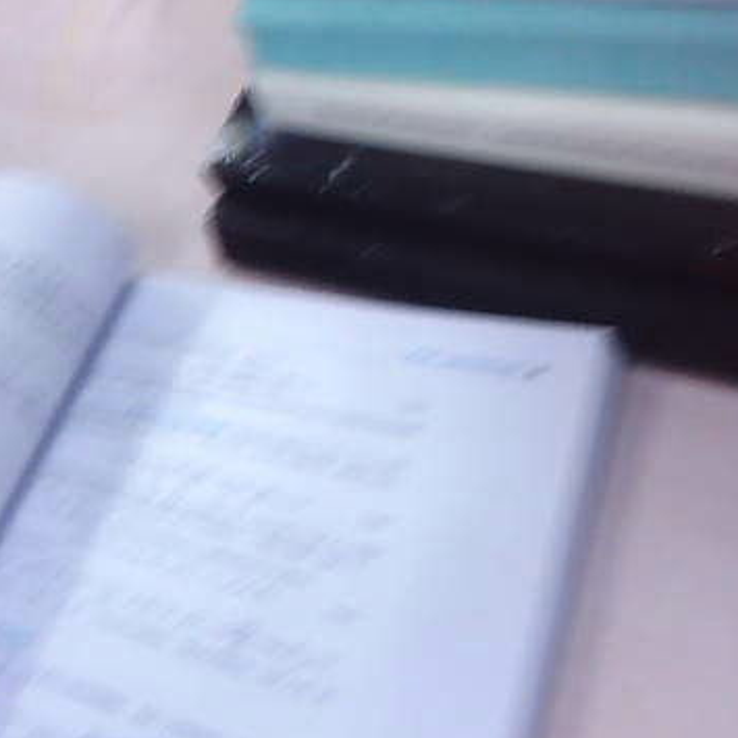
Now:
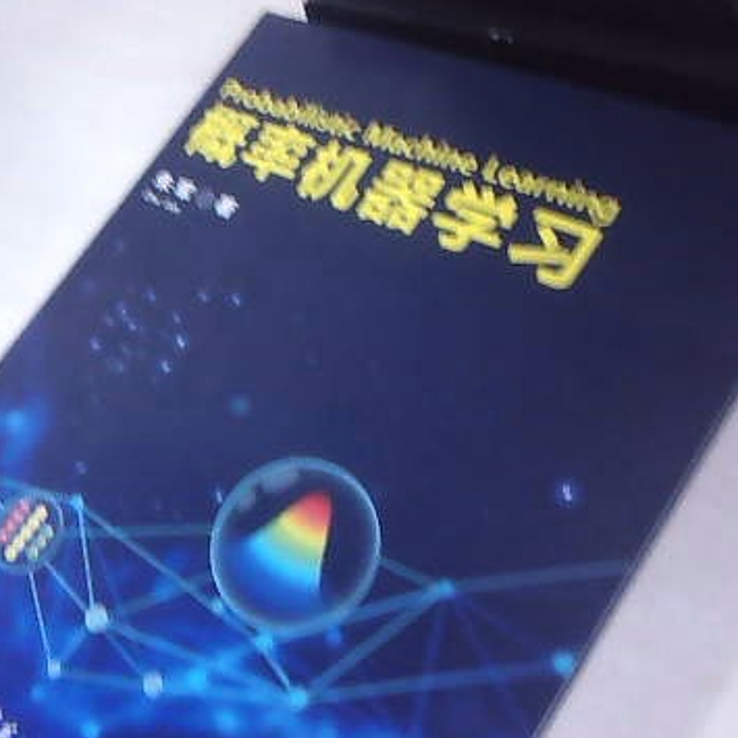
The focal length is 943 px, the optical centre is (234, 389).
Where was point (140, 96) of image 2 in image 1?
hidden
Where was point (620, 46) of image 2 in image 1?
[471, 264]
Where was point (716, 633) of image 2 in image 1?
out of view
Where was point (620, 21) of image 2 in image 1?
[468, 244]
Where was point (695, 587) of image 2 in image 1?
out of view
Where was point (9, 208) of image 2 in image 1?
out of view
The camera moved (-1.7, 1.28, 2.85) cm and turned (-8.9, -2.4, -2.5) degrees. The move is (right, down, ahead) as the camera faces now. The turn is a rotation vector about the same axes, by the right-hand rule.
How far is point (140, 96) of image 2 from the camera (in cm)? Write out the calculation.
Match in image 1: hidden, so can't triangulate
Depth ≈ 37.9 cm
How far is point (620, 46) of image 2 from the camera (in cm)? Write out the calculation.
Match in image 1: (471, 264)
Lens distortion: small
Corrected for the turn = (471, 264) rotated by (8.9, 2.4, 2.5) degrees = (531, 120)
Shift in x = 531 − 620 = -89 px
Pixels from centre = 531 − 234 = 297 px
Depth = (focal length × move right − pixels from centre × move ahead) ÷ shift = (943 × (-1.7) − 297 × 2.85) ÷ (-89) = (-1603.1 − 846.45) ÷ (-89) = -2449.55 ÷ (-89) = 27.5 cm
